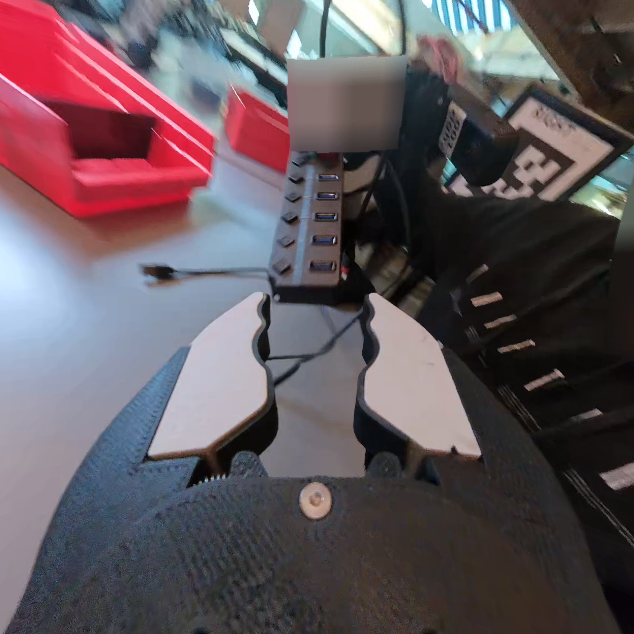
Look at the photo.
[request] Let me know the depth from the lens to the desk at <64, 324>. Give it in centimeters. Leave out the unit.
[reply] 22.6
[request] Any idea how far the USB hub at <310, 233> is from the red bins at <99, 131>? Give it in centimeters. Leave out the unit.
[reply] 37.3
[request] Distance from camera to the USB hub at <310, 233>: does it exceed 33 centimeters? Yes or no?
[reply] No.
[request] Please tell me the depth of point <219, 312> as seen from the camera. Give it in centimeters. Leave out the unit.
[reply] 32.0
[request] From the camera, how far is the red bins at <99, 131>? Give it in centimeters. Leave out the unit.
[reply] 35.0
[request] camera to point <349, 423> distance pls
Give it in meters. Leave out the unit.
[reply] 0.310
